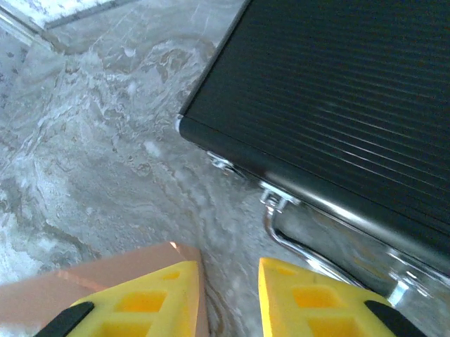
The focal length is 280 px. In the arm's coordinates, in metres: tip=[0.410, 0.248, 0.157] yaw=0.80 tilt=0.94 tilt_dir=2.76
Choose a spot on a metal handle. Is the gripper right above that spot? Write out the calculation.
Metal handle: pixel (308, 254)
Spot straight below the gripper: (312, 278)
Error right in the picture ≈ 0.002 m
Error up in the picture ≈ 0.017 m
Picture right, in the arm's axes = (cos(yaw), sin(yaw)) = (cos(0.80), sin(0.80)) = (0.697, 0.717)
Picture up, in the arm's axes = (-sin(yaw), cos(yaw)) = (-0.717, 0.697)
Move = error right × picture right + error up × picture up = 0.002 × (0.697, 0.717) + 0.017 × (-0.717, 0.697) = (-0.011, 0.013) m
Goal = tip + move = (0.410, 0.248) + (-0.011, 0.013) = (0.399, 0.261) m
Distance to move = √((-0.011)² + 0.013²) = 0.017 m
Lined up (within 0.02 m)? 0.017 < 0.02, so yes
